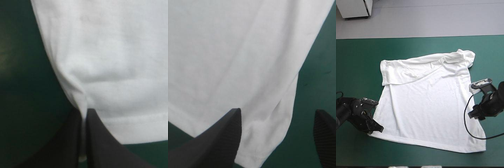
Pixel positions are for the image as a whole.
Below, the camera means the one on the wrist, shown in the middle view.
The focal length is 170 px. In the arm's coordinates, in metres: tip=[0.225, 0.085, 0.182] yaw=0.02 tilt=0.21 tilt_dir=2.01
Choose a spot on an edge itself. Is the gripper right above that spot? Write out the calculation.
Edge itself: pixel (277, 111)
Going straight down, the gripper lands at: (283, 88)
Gap right in the image ~ -0.008 m
Gap up in the image ~ -0.034 m
Image right, in the arm's axes = (cos(yaw), sin(yaw)) = (cos(0.02), sin(0.02)) = (1.000, 0.020)
Image up, in the arm's axes = (-sin(yaw), cos(yaw)) = (-0.020, 1.000)
Move = gap right * image right + gap up * image up = -0.008 * (1.000, 0.020) + (-0.034) * (-0.020, 1.000) = (-0.007, -0.034) m
Goal = tip + move = (0.225, 0.085) + (-0.007, -0.034) = (0.218, 0.051) m
Length of the move = sqrt((-0.007)**2 + (-0.034)**2) = 0.035 m
Lined up (within 0.02 m)? 0.035 >= 0.02, so no
